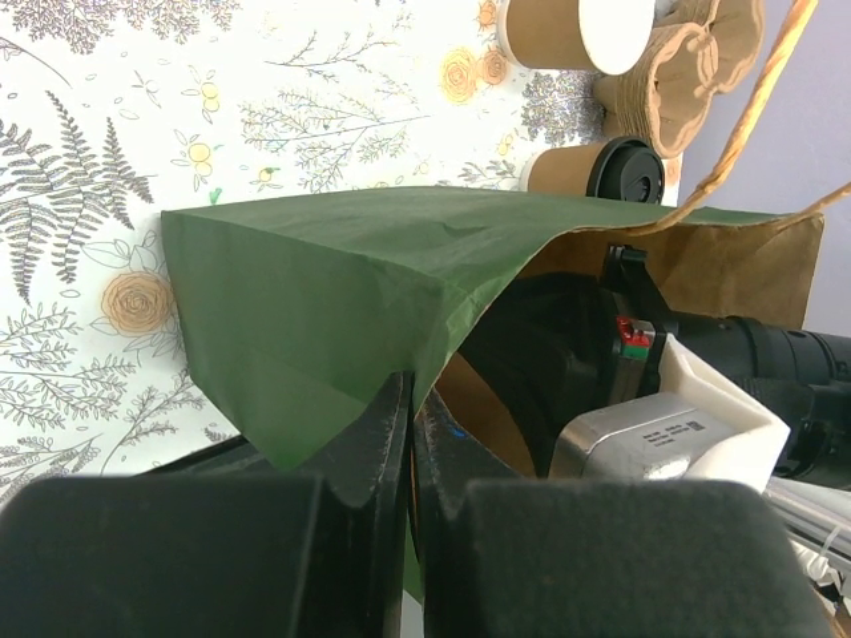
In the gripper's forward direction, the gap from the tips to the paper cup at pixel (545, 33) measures 331 millimeters.
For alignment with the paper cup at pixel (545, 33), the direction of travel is right.
